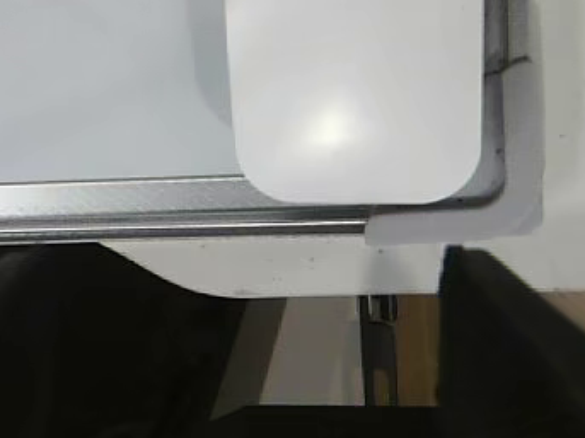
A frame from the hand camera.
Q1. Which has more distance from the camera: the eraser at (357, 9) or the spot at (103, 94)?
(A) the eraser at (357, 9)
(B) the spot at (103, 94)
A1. B

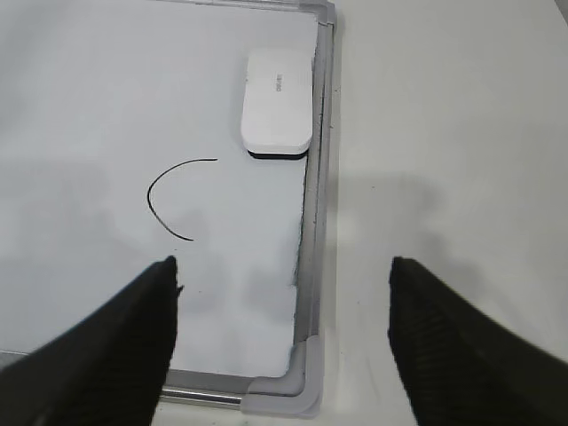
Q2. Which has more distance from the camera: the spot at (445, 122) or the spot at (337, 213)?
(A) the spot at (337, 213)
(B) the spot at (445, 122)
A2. B

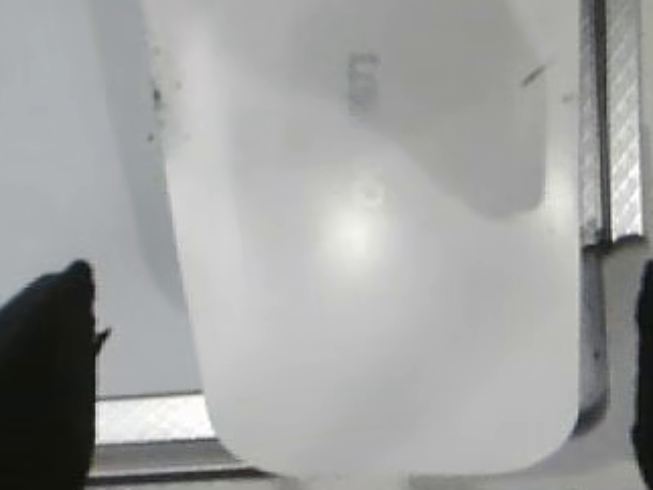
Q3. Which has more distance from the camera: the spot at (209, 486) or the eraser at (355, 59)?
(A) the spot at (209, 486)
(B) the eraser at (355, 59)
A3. A

